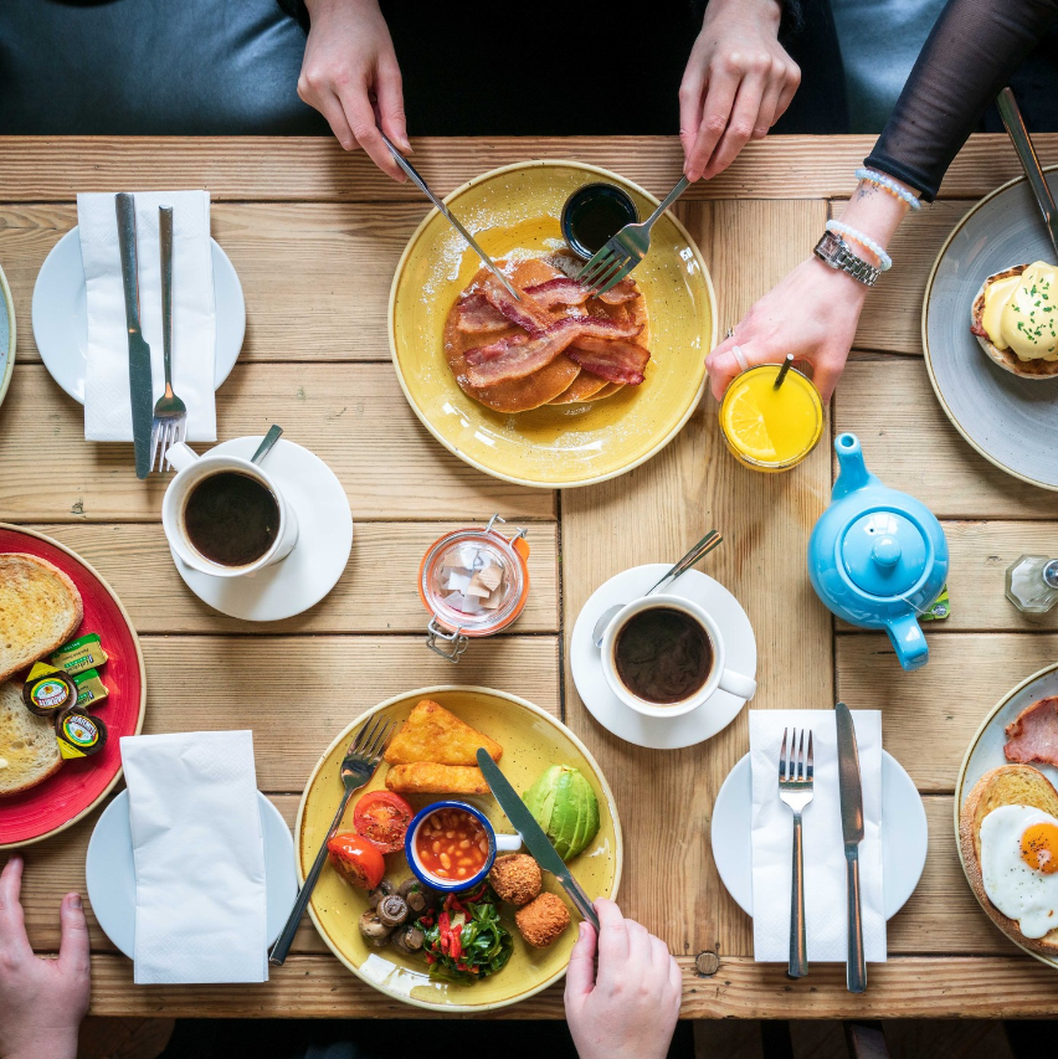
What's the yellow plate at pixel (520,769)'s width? That'd be about 25.7 cm.
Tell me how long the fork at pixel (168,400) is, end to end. About 21.3 cm.
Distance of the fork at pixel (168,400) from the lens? 92.7 cm, roughly.
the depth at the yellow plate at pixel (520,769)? Maybe 92.3 cm.
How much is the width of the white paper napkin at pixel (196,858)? Close to 10.2 cm.
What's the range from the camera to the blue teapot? 83.1 cm.
